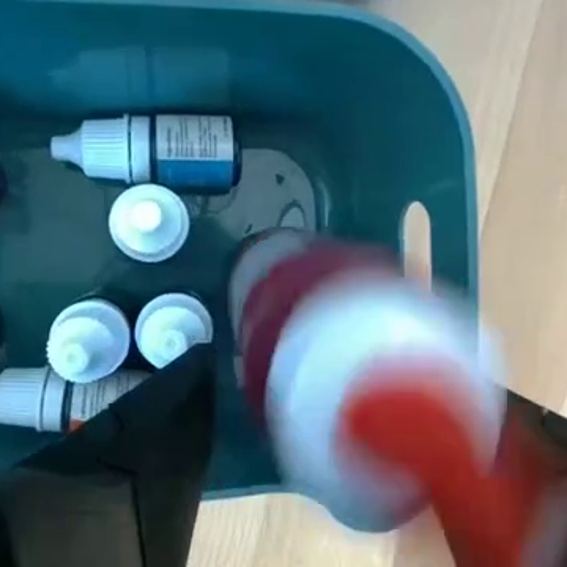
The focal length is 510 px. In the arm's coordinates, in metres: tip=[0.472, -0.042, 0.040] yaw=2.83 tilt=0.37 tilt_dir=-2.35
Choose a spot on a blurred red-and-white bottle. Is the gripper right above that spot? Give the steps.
Blurred red-and-white bottle: at (383, 392)
Where the gripper would land: (314, 368)
Gap right in the image ≈ -0.003 m
Gap up in the image ≈ 0.005 m, after correcting for the viewing angle (in raw pixels, the point is below the landing spot)
Image right, in the arm's axes = (cos(yaw), sin(yaw)) = (cos(2.83), sin(2.83)) = (-0.952, 0.307)
Image up, in the arm's axes = (-sin(yaw), cos(yaw)) = (-0.307, -0.952)
Move = gap right × image right + gap up × image up = -0.003 × (-0.952, 0.307) + 0.005 × (-0.307, -0.952) = (0.001, -0.006) m
Target = tip + move = (0.472, -0.042) + (0.001, -0.006) = (0.473, -0.048) m
Distance to move = √(0.001² + (-0.006)²) = 0.006 m
Lined up (within 0.02 m)? 0.006 < 0.02, so yes
